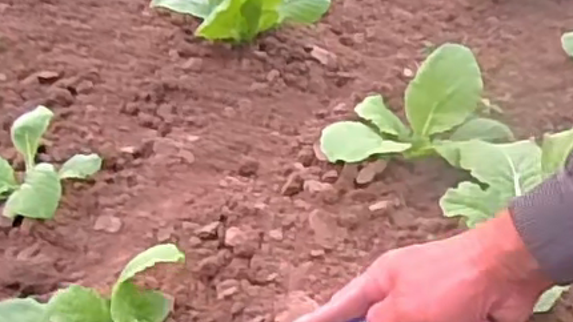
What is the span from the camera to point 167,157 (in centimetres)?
82.8

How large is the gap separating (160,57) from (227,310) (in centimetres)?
44.9

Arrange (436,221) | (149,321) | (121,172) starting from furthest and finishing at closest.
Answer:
(121,172) → (436,221) → (149,321)

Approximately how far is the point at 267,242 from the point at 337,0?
516 millimetres

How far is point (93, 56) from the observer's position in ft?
3.43

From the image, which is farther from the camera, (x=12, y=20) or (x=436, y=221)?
(x=12, y=20)

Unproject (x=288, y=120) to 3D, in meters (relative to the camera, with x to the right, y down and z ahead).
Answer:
(0.002, -0.047, 0.902)

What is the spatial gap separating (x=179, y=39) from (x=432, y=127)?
1.324 ft

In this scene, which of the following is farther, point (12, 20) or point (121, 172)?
point (12, 20)

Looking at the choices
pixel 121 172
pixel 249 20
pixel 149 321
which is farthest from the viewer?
pixel 249 20

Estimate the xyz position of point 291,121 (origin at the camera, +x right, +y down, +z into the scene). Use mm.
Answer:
(6, -46, 900)

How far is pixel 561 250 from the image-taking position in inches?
16.62

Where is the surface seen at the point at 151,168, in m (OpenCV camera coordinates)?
(-0.144, 0.008, 0.822)

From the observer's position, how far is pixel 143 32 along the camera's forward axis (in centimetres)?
108.3

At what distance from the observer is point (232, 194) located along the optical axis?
30.22 inches

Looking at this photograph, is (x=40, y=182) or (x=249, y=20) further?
(x=249, y=20)

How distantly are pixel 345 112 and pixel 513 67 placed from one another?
0.23 metres

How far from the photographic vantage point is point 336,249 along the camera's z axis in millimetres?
679

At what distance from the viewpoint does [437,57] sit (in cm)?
79.1

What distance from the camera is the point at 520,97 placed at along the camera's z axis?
885mm

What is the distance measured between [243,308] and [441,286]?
0.780ft

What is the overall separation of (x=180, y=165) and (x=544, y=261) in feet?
1.54

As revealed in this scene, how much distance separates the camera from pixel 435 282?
0.45 metres
